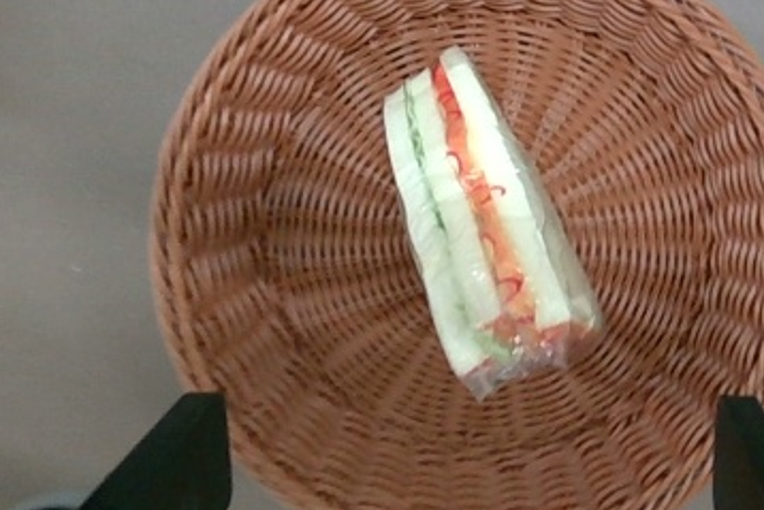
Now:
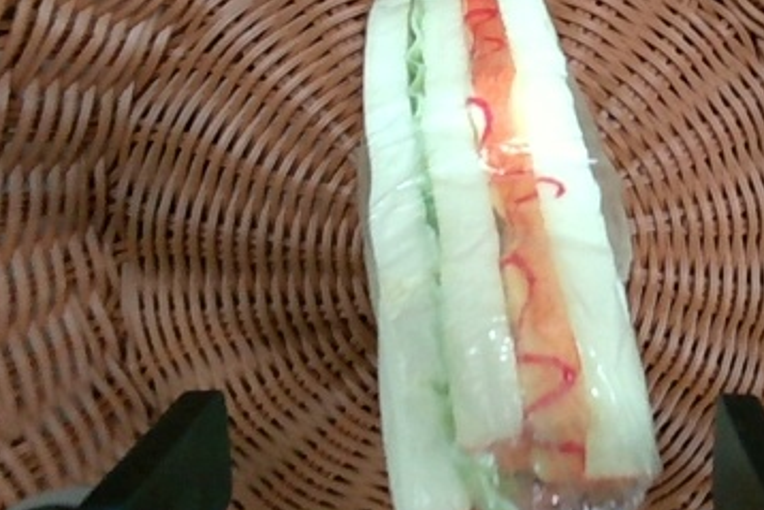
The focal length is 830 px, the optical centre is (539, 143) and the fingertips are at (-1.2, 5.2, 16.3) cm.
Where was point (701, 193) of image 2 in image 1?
[614, 161]
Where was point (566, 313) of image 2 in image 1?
[511, 254]
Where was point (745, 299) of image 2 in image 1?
[662, 219]
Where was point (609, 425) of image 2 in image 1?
[542, 306]
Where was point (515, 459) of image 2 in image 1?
[502, 328]
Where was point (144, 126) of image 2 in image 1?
[273, 211]
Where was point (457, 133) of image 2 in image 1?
[445, 173]
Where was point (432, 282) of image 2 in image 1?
[446, 256]
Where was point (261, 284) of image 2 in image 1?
[366, 285]
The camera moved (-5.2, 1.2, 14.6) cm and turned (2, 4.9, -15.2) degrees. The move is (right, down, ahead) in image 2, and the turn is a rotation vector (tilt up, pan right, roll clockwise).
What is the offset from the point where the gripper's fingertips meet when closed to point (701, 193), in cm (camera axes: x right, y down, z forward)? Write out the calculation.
In image 1: (614, 161)
Lens distortion: small
Without the rotation = (614, 161) rotated by (-2, -4.9, 15.2) degrees = (533, 199)
Shift in x = 533 - 701 = -168 px
Pixels from centre = 533 - 539 = -6 px
Depth = (focal length * move right - pixels from centre * move ahead) / shift = (830 * (-5.2) - (-6) * 14.6) / (-168) = (-4316 - (-87.6)) / (-168) = -4228.4 / (-168) = 25.2 cm
Right of the camera = (x - centre x) * depth / focal length = (701 - 539) * 25.2 / 830 = 4.9 cm
Down from the camera = (y - centre y) * depth / focal length = (193 - 143) * 25.2 / 830 = 1.5 cm
Offset = (right, down, depth) - fingertips = (4.9, 1.5, 25.2) - (-1.2, 5.2, 16.3) = (6.1, -3.7, 8.9) cm
If I closed now, would that point be between the fingertips? no
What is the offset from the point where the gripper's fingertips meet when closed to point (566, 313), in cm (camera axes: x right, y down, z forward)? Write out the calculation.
In image 1: (511, 254)
Lens distortion: small
Without the rotation = (511, 254) rotated by (-2, -4.9, 15.2) degrees = (408, 263)
Shift in x = 408 - 566 = -158 px
Pixels from centre = 408 - 539 = -131 px
Depth = (focal length * move right - pixels from centre * move ahead) / shift = (830 * (-5.2) - (-131) * 14.6) / (-158) = (-4316 - (-1912.6)) / (-158) = -2403.4 / (-158) = 15.2 cm
Right of the camera = (x - centre x) * depth / focal length = (566 - 539) * 15.2 / 830 = 0.5 cm
Down from the camera = (y - centre y) * depth / focal length = (313 - 143) * 15.2 / 830 = 3.1 cm
Offset = (right, down, depth) - fingertips = (0.5, 3.1, 15.2) - (-1.2, 5.2, 16.3) = (1.7, -2.1, -1.1) cm
If I closed now, would that point be between the fingertips? no
